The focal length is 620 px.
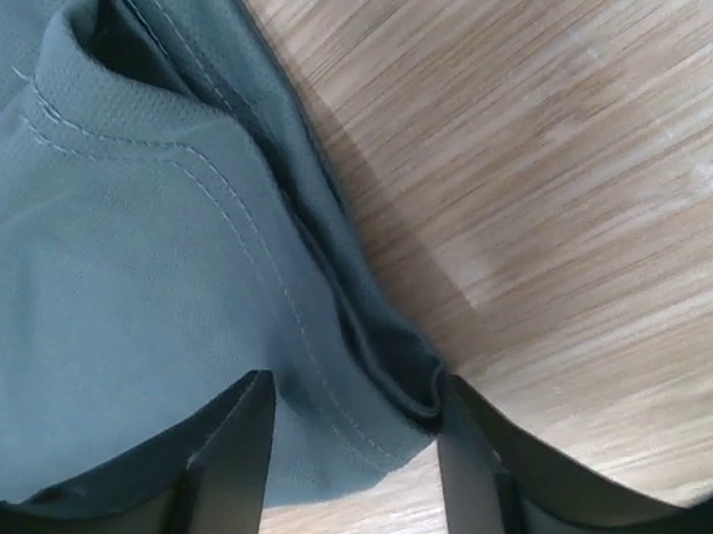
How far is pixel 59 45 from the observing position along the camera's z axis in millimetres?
118

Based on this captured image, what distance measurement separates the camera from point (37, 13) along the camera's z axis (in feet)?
0.433

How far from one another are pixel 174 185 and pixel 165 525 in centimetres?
8.6

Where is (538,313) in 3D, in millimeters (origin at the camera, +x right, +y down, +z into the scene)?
(39, 10, 132)

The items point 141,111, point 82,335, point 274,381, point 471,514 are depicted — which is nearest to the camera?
point 471,514

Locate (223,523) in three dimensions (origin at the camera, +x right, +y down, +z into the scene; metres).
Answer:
(-0.021, 0.041, 0.096)

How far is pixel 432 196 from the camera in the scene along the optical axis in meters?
0.128

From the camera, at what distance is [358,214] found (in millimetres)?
135

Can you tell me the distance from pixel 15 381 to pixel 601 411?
0.177 m

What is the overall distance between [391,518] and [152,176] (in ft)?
0.382

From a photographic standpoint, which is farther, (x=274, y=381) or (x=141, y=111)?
(x=274, y=381)

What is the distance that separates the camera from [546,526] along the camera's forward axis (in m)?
0.059

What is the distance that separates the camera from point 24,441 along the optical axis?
21.3cm

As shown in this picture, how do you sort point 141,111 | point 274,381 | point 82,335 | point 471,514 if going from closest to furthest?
point 471,514 → point 141,111 → point 274,381 → point 82,335

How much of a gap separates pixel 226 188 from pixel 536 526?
95 mm

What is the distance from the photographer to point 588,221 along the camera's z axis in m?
0.119

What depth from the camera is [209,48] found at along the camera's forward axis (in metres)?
0.125

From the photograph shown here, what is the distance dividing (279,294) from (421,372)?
3.7 centimetres

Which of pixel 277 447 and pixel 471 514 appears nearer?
pixel 471 514

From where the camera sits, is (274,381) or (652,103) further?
(274,381)

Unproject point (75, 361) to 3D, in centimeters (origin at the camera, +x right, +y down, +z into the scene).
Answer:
(-8.3, 2.8, 18.2)

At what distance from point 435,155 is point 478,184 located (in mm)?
10

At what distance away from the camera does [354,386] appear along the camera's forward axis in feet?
0.445
